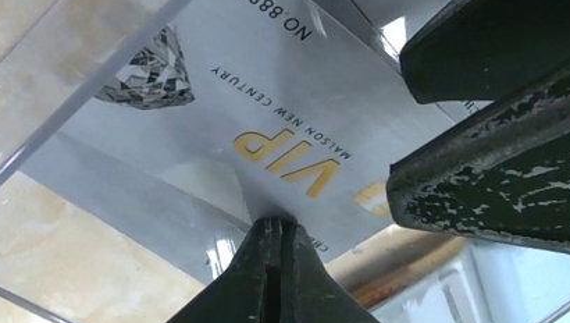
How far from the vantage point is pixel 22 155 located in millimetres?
122

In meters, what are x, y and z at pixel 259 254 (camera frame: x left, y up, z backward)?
(0.005, -0.018, -0.117)

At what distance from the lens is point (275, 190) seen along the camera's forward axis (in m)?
0.14

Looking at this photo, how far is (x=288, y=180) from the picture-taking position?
142mm

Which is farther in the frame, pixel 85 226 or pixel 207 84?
pixel 85 226

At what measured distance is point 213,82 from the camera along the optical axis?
0.12 metres

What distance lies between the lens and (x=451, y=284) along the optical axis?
184mm

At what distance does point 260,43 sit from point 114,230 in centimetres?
6.7

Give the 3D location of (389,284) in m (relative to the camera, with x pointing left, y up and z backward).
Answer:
(-0.032, -0.037, -0.182)

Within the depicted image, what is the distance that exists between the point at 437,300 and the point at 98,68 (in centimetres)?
12.4

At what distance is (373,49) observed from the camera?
0.13 meters

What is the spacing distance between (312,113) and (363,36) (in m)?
0.02

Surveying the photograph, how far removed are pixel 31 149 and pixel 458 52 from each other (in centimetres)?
8.6

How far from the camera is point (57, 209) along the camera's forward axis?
14.9 cm

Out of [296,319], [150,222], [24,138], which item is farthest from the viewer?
[150,222]

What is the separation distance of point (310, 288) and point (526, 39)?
57 millimetres

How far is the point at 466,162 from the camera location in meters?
0.08

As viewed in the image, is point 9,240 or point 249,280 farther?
point 9,240

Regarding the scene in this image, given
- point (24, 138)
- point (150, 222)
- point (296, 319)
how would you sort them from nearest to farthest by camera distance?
point (296, 319) < point (24, 138) < point (150, 222)

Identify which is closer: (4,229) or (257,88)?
(257,88)

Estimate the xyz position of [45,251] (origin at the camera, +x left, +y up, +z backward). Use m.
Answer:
(0.062, -0.023, -0.155)

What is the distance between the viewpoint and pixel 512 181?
8.4 cm
